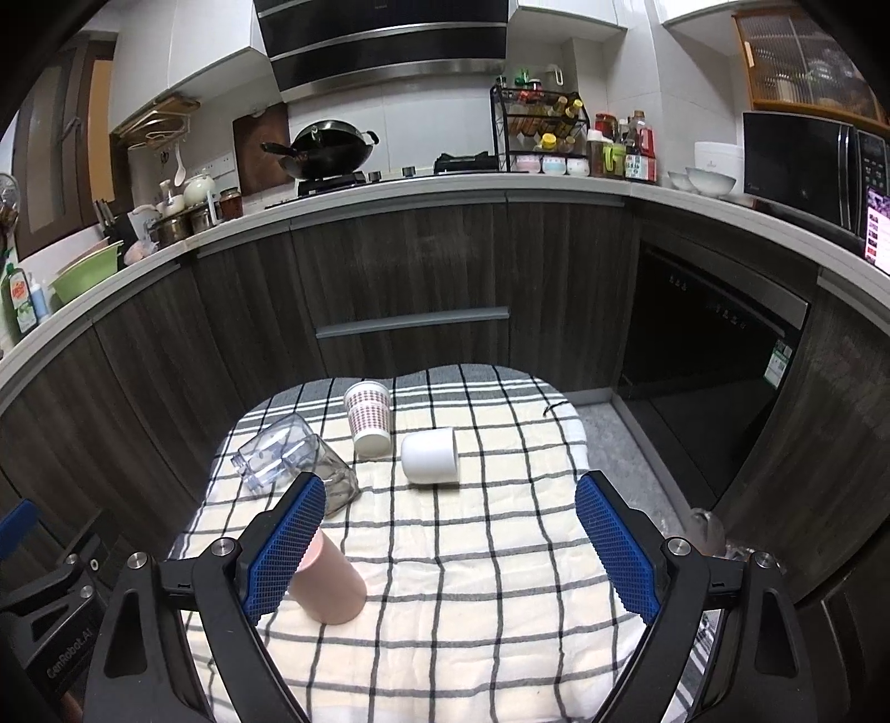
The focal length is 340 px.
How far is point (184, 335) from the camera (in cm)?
80.4
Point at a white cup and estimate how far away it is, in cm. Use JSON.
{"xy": [431, 459], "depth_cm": 39.3}
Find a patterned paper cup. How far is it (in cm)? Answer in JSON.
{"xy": [368, 420], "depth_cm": 45.7}
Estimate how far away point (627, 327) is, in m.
1.023
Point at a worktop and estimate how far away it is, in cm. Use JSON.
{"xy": [445, 186], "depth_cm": 77.1}
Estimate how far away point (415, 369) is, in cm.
109.7
